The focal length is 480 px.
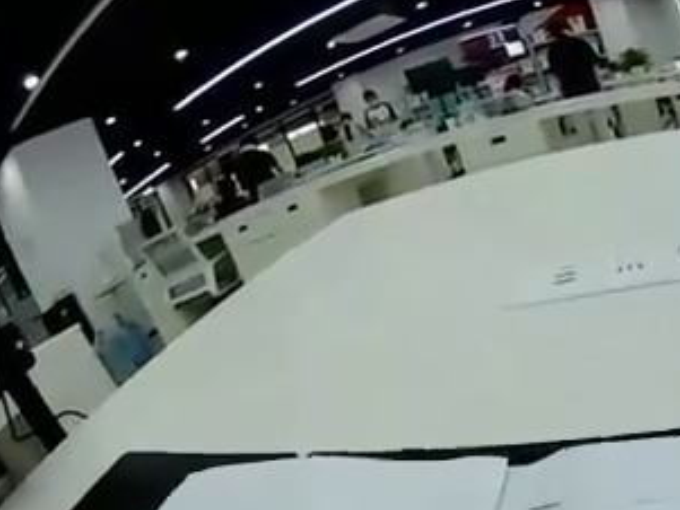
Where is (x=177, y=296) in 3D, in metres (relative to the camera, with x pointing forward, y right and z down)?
(3.155, -1.121, 0.246)

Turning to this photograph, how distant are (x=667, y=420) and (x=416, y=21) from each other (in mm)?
6587

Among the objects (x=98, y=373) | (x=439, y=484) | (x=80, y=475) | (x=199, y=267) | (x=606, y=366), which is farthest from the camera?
(x=199, y=267)

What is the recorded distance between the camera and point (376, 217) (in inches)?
31.46

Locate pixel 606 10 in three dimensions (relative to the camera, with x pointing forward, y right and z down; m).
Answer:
(5.082, 3.297, -3.525)

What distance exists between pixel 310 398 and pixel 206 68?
5.809 meters

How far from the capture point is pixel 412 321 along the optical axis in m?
0.311

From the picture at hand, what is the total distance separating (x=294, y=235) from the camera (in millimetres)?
2572

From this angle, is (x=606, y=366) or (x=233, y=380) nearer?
(x=606, y=366)

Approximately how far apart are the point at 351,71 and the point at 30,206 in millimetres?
4105

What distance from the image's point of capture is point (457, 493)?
13.4 centimetres

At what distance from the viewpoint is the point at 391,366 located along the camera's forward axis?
262mm

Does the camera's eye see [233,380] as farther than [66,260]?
No

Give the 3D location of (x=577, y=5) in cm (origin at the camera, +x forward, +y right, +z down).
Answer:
(525.6, 294.4, -357.5)

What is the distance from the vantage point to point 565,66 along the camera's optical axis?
367.6 cm

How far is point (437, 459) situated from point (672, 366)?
0.343 ft

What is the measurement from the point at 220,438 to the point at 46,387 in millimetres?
1753

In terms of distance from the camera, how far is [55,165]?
4089mm

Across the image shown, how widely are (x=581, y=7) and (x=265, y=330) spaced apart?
22.142 ft

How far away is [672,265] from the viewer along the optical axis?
232 mm

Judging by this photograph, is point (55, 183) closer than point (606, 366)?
No

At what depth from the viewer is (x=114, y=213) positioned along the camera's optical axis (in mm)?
4490

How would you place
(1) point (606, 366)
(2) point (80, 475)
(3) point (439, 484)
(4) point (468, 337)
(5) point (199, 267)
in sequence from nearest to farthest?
(3) point (439, 484), (1) point (606, 366), (4) point (468, 337), (2) point (80, 475), (5) point (199, 267)
